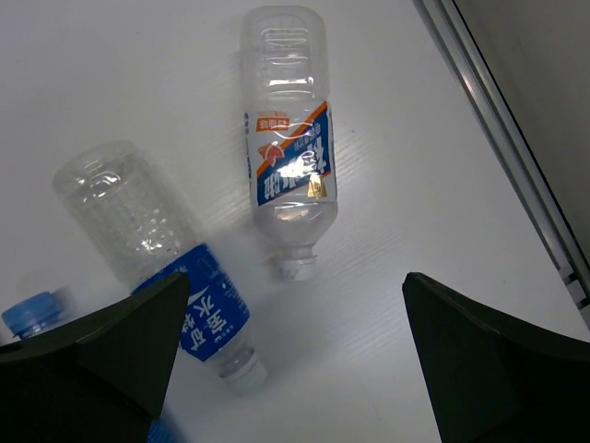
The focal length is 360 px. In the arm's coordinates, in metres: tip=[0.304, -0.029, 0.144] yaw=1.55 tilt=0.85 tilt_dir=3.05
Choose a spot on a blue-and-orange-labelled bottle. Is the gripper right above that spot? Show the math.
Blue-and-orange-labelled bottle: at (286, 138)
Where the gripper would land: (284, 254)
Offset right in the image ≈ 0.001 m
Offset up in the image ≈ 0.081 m
Image right, in the arm's axes = (cos(yaw), sin(yaw)) = (cos(1.55), sin(1.55)) = (0.021, 1.000)
Image up, in the arm's axes = (-sin(yaw), cos(yaw)) = (-1.000, 0.021)
Move = offset right · image right + offset up · image up = 0.001 · (0.021, 1.000) + 0.081 · (-1.000, 0.021) = (-0.081, 0.003) m
New position = tip + move = (0.304, -0.029) + (-0.081, 0.003) = (0.223, -0.026) m
Length of the move = √((-0.081)² + 0.003²) = 0.081 m
Lined up (within 0.02 m)? 0.081 ≥ 0.02, so no
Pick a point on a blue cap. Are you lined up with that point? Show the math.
Blue cap: at (28, 314)
Where the gripper would land: (284, 254)
Offset right in the image ≈ -0.179 m
Offset up in the image ≈ -0.039 m
Image right, in the arm's axes = (cos(yaw), sin(yaw)) = (cos(1.55), sin(1.55)) = (0.021, 1.000)
Image up, in the arm's axes = (-sin(yaw), cos(yaw)) = (-1.000, 0.021)
Move = offset right · image right + offset up · image up = -0.179 · (0.021, 1.000) + (-0.039) · (-1.000, 0.021) = (0.035, -0.180) m
New position = tip + move = (0.304, -0.029) + (0.035, -0.180) = (0.339, -0.209) m
Length of the move = √(0.035² + (-0.180)²) = 0.183 m
Lined up (within 0.02 m)? 0.183 ≥ 0.02, so no
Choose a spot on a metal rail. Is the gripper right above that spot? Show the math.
Metal rail: at (516, 157)
Where the gripper would land: (284, 254)
Offset right in the image ≈ 0.228 m
Offset up in the image ≈ 0.087 m
Image right, in the arm's axes = (cos(yaw), sin(yaw)) = (cos(1.55), sin(1.55)) = (0.021, 1.000)
Image up, in the arm's axes = (-sin(yaw), cos(yaw)) = (-1.000, 0.021)
Move = offset right · image right + offset up · image up = 0.228 · (0.021, 1.000) + 0.087 · (-1.000, 0.021) = (-0.082, 0.230) m
New position = tip + move = (0.304, -0.029) + (-0.082, 0.230) = (0.222, 0.201) m
Length of the move = √((-0.082)² + 0.230²) = 0.244 m
Lined up (within 0.02 m)? 0.244 ≥ 0.02, so no
